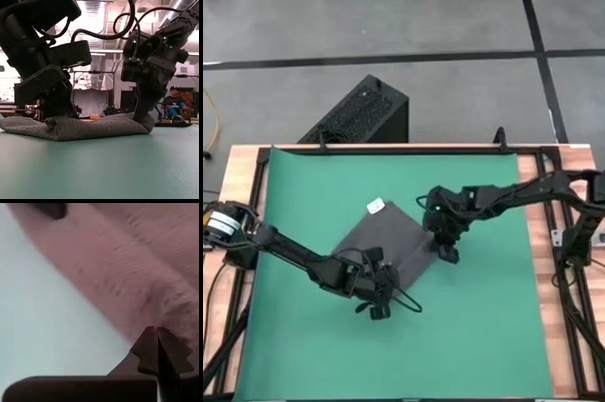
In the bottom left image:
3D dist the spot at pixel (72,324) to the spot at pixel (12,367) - 8.1 cm
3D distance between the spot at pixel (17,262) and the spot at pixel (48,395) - 23.1 cm
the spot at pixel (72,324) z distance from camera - 18.9 cm
